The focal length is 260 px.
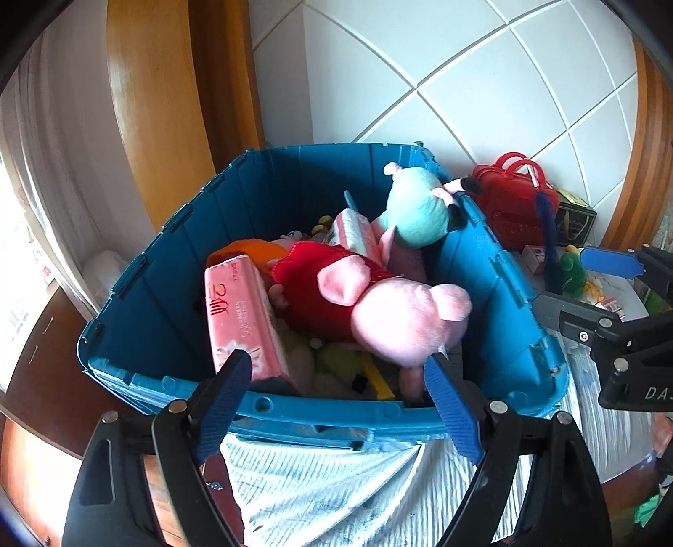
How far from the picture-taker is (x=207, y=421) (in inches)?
2.68

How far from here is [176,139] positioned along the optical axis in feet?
1.655

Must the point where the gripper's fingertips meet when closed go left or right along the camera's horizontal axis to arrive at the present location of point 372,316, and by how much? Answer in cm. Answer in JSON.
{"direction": "right", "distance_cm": 2.8}

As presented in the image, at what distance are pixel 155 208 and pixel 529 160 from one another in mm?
1124

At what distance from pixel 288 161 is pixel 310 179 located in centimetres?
7.0

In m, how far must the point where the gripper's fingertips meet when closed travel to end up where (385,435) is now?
0.061

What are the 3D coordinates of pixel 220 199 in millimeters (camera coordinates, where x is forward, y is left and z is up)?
(396, 199, 145)

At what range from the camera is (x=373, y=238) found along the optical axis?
35.9 centimetres

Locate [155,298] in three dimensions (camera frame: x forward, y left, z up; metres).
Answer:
(0.250, 0.213, -0.018)

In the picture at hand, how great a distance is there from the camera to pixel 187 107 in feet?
1.468

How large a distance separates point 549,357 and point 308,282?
212 mm

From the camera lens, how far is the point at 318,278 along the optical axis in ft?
0.777

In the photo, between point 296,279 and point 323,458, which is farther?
point 323,458

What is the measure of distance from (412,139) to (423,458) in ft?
2.523

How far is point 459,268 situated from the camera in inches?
11.39

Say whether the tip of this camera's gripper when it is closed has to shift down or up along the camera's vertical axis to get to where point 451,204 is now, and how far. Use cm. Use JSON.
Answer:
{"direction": "up", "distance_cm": 12.8}

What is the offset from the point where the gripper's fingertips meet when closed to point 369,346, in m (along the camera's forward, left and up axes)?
(0.069, -0.027, -0.015)

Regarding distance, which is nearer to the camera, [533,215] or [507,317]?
[507,317]

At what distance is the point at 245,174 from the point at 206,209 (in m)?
0.165

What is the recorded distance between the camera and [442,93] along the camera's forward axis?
53.3 cm

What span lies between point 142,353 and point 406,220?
0.357 metres

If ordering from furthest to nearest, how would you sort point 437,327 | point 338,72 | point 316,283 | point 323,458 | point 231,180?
point 338,72 → point 231,180 → point 323,458 → point 316,283 → point 437,327

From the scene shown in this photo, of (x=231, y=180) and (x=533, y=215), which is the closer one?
(x=231, y=180)

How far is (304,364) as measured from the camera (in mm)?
267

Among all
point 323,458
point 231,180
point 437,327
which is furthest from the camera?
point 231,180

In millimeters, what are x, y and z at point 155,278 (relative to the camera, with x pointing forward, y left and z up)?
(253, 214, 7)

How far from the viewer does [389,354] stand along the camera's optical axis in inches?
7.49
